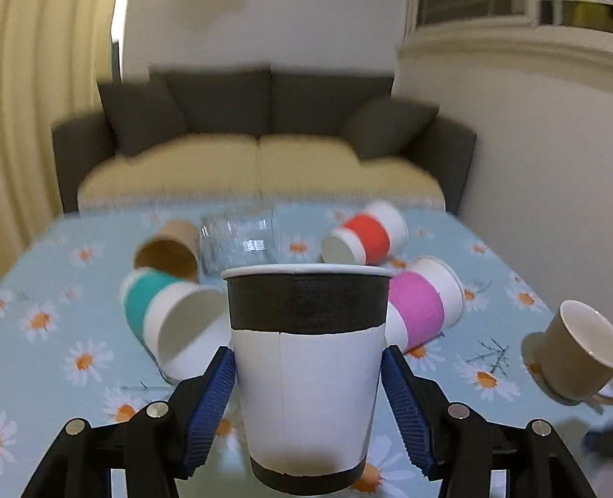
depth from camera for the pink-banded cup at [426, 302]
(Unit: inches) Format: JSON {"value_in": 8.9}
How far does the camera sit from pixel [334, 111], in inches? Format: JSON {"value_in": 46.3}
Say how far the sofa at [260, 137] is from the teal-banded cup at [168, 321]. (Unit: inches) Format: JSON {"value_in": 45.6}
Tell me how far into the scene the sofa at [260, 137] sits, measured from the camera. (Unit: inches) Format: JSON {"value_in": 47.6}
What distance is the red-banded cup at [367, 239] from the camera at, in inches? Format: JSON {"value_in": 13.0}
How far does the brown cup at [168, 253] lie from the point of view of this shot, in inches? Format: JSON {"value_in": 11.2}
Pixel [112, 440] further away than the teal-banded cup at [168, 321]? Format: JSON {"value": false}
